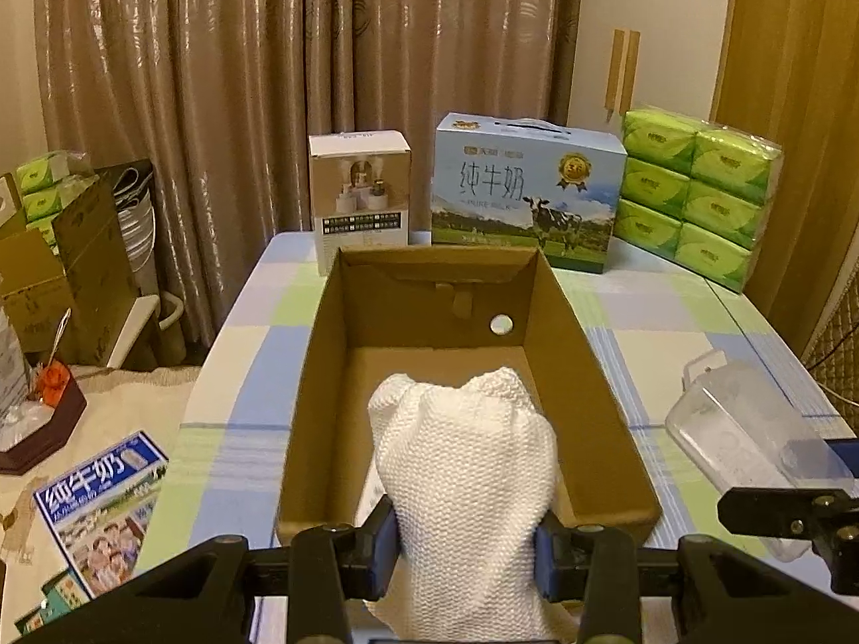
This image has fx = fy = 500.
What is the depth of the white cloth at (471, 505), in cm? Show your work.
Actual size ≈ 4.2 cm
Edges: (395, 509), (552, 502)
Apparent size = √((552 - 395)² + (509 - 502)²) = 157 px
Distance = focal length · actual size / apparent size = 500 · 4.2 / 157 = 13.4 cm
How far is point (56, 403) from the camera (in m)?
0.729
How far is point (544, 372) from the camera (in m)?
0.497
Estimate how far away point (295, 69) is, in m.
1.186
